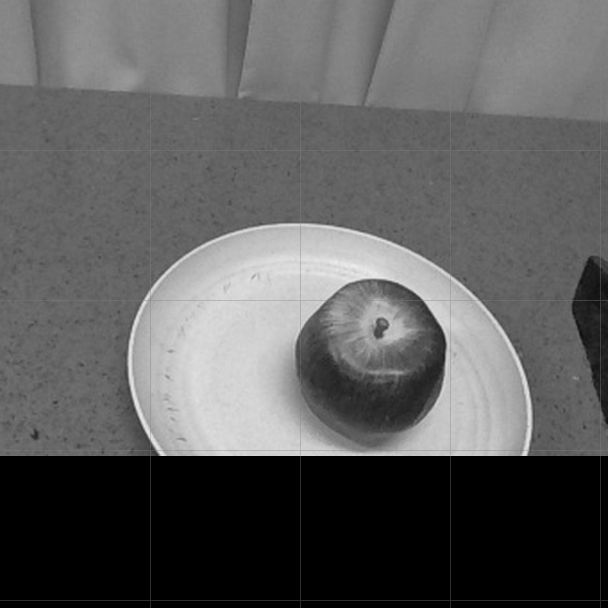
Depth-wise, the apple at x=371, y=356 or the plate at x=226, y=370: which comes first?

the apple

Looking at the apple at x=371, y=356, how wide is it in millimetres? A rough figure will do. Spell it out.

eighty millimetres

